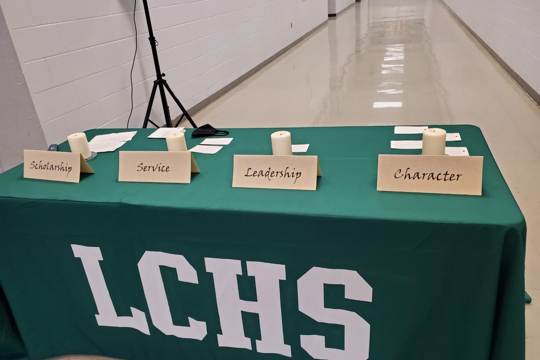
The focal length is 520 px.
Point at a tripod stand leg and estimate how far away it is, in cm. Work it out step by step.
Pixel: (150, 105)
Edges: (144, 128), (156, 81)
Apparent span = sqrt((156 - 144)^2 + (128 - 81)^2) = 49 px
Actual span ≈ 28.0 cm
Depth = focal length * actual span / apparent span = 520 * 28.0 / 49 = 297.1 cm
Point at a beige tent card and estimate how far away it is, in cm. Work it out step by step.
Pixel: (431, 174)
Edges: (378, 173), (481, 175)
Apparent span = sqrt((481 - 378)^2 + (175 - 173)^2) = 103 px
Actual span ≈ 26.1 cm
Depth = focal length * actual span / apparent span = 520 * 26.1 / 103 = 131.8 cm
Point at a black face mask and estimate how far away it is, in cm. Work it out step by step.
Pixel: (208, 132)
Edges: (193, 132), (228, 132)
Apparent span = 228 - 193 = 35 px
Actual span ≈ 12.7 cm
Depth = focal length * actual span / apparent span = 520 * 12.7 / 35 = 188.7 cm
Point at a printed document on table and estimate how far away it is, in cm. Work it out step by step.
Pixel: (114, 136)
Edges: (92, 139), (136, 133)
Apparent span = sqrt((136 - 92)^2 + (139 - 133)^2) = 44 px
Actual span ≈ 16.7 cm
Depth = focal length * actual span / apparent span = 520 * 16.7 / 44 = 197.4 cm
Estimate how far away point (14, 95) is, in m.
2.186
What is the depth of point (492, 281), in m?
1.236
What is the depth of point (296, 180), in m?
1.393
